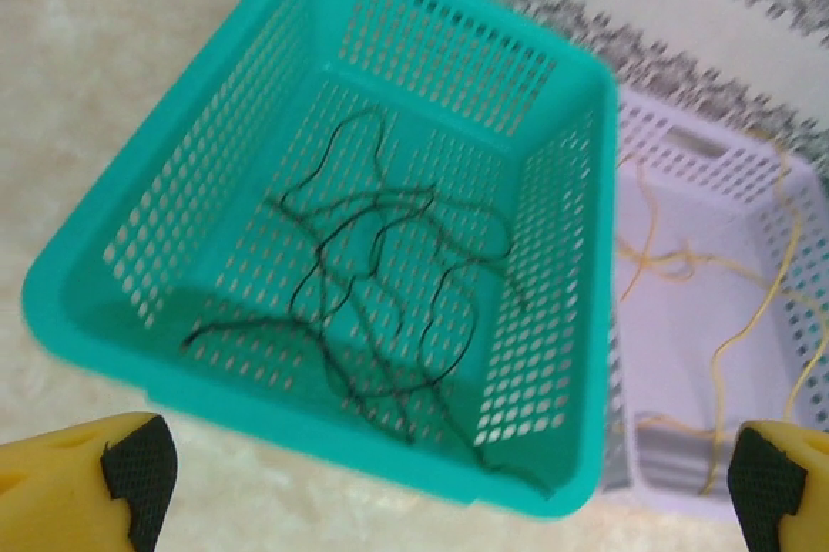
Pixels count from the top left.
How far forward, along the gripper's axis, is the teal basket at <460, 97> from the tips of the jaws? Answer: That'd be 414mm.
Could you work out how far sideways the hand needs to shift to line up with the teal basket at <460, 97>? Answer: That's 8mm right.
